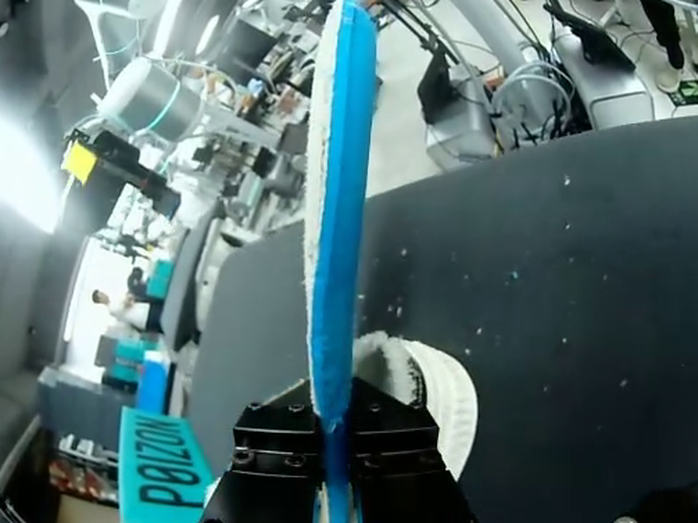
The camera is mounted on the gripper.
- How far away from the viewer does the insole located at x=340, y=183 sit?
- ~2.3 in
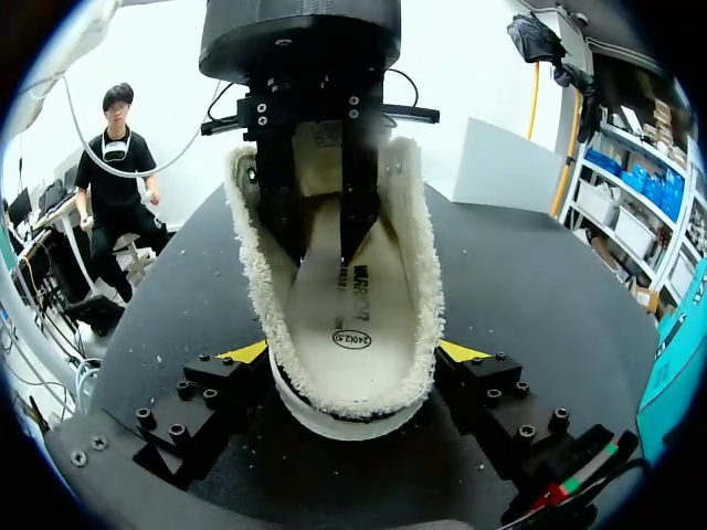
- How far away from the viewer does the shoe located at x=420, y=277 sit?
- ~3.7 in
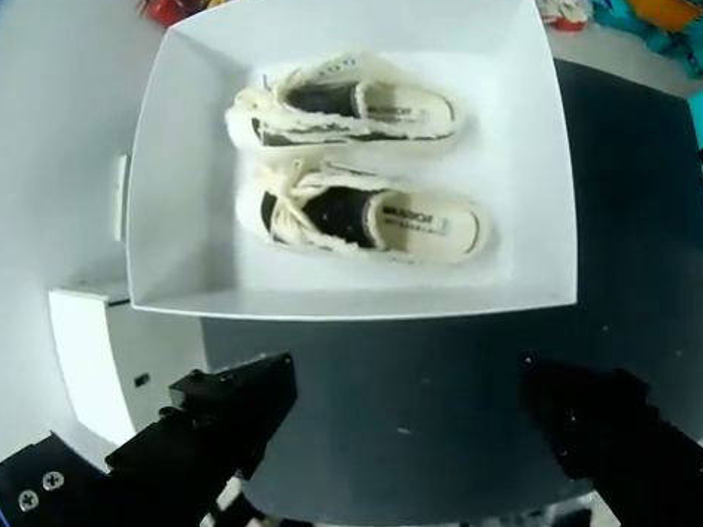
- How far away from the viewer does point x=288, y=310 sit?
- ~9.4 in
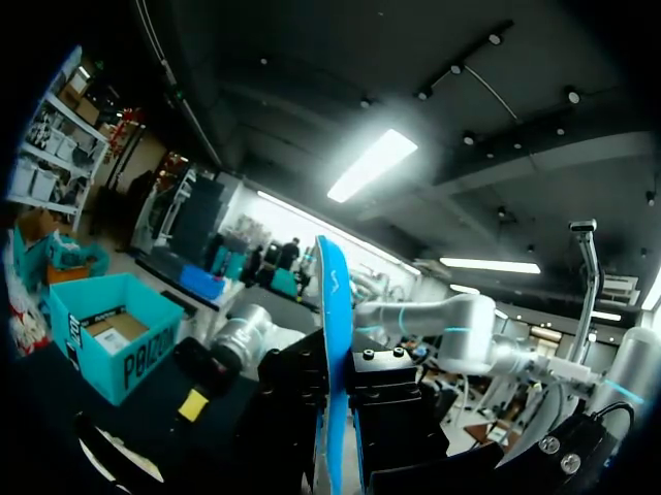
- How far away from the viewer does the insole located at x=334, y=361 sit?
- ~3.2 in
